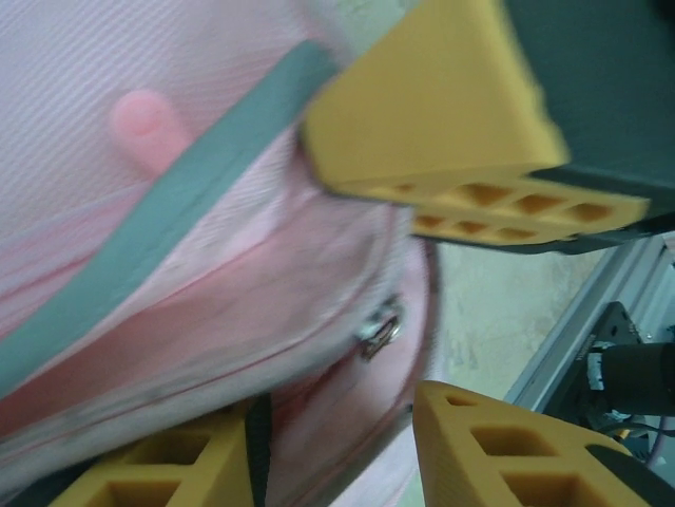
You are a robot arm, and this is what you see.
The camera is separated from the spot at (520, 236) by 9 cm.
The camera is separated from the spot at (458, 250) by 35 cm.
The camera is separated from the spot at (659, 128) by 7 cm.
The camera is separated from the spot at (159, 458) by 7 cm.
